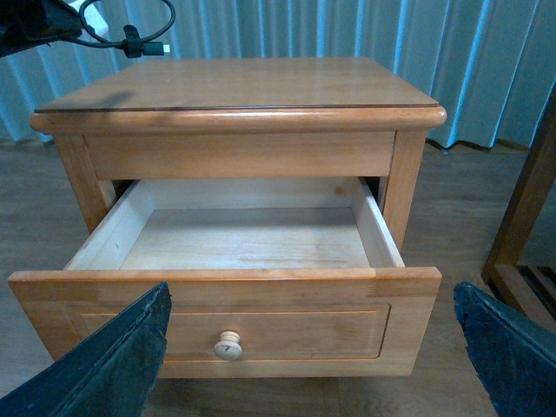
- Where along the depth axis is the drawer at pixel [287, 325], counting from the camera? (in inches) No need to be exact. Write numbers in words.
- thirteen inches
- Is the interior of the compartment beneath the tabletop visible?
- Yes, it is visible.
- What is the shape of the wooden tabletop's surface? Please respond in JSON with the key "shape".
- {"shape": "rectangular"}
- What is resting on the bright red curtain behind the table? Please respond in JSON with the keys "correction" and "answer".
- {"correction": "The curtain behind the table is light blue, not bright red.", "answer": "Nothing is seen resting on the curtain."}
